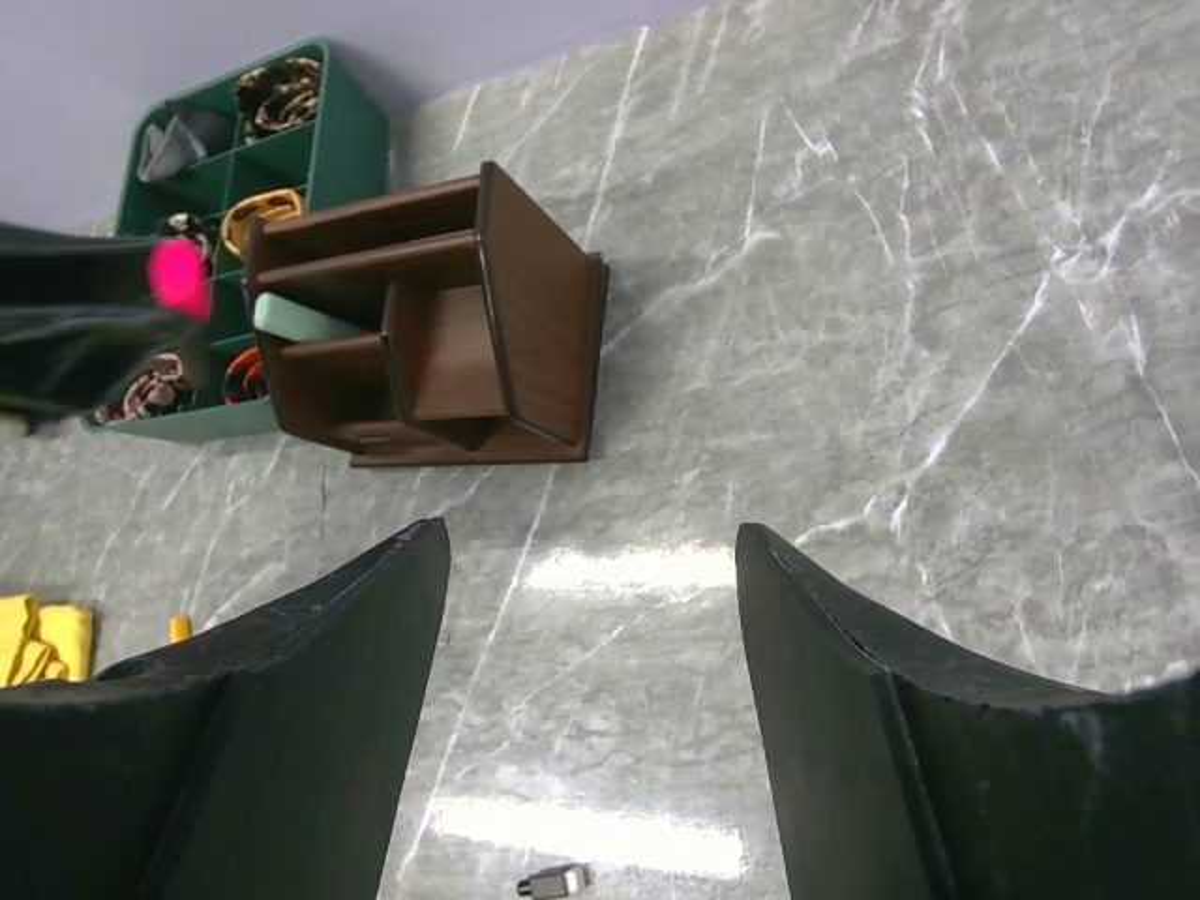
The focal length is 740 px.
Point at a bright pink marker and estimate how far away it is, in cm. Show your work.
Location: (177, 272)
Edges: (171, 240), (184, 313)
Apparent size = √((184 - 171)² + (313 - 240)²) = 74 px
True size ≈ 2.9 cm
Distance = focal length × true size / apparent size = 740 × 2.9 / 74 = 29.0 cm
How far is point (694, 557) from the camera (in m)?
0.442
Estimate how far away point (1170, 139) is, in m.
0.387
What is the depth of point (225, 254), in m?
0.599
